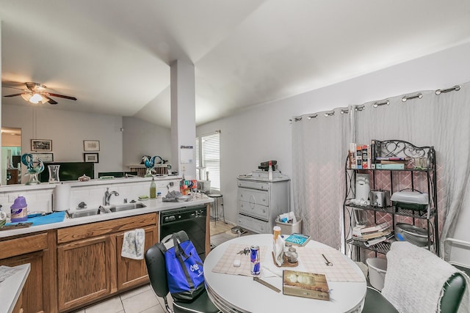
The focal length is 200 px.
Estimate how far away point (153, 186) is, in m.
2.791
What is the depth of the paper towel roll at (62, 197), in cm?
214.1
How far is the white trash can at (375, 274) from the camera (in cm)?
212.3
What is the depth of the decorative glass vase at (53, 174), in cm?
227.3
